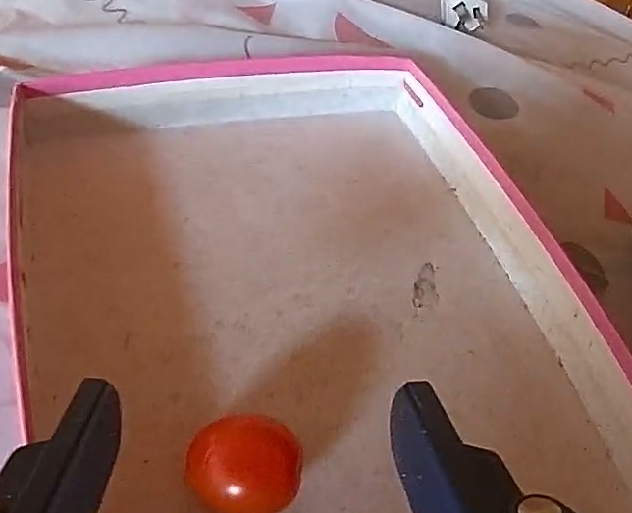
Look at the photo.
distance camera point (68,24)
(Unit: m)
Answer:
Somewhere near 0.299 metres.
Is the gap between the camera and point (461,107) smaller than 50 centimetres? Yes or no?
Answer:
yes
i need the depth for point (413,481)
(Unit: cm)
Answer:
Roughly 10.4 centimetres from the viewpoint.
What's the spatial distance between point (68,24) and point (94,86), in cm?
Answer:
My estimate is 10.5 centimetres.
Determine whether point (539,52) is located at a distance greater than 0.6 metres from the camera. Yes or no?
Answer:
no
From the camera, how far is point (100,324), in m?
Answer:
0.184 metres, roughly.
